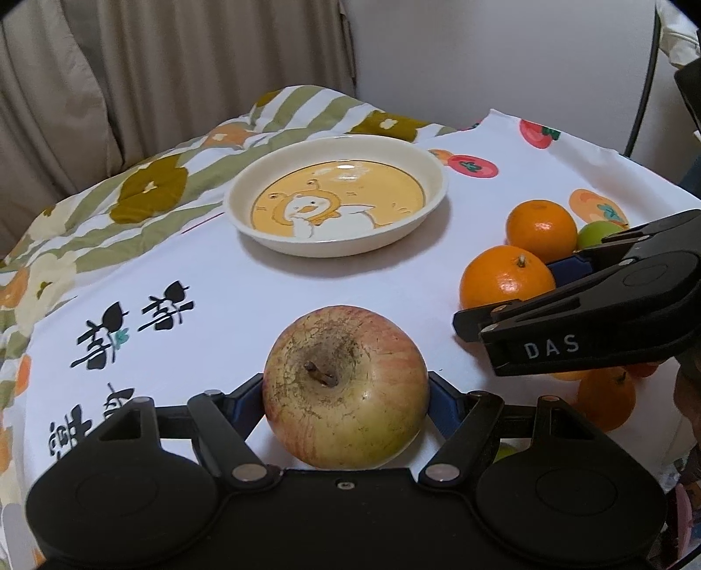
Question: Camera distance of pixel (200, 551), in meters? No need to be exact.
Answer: I'd say 0.04 m.

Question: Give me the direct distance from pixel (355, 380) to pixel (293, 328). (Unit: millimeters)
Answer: Roughly 36 mm.

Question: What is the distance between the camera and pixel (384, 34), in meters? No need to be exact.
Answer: Estimated at 0.93 m.

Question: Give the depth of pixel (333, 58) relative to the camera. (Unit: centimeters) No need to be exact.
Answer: The camera is 113 cm from pixel (333, 58).

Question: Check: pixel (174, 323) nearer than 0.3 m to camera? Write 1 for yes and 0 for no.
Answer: 1

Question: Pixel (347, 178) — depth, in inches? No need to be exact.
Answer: Roughly 13 in.

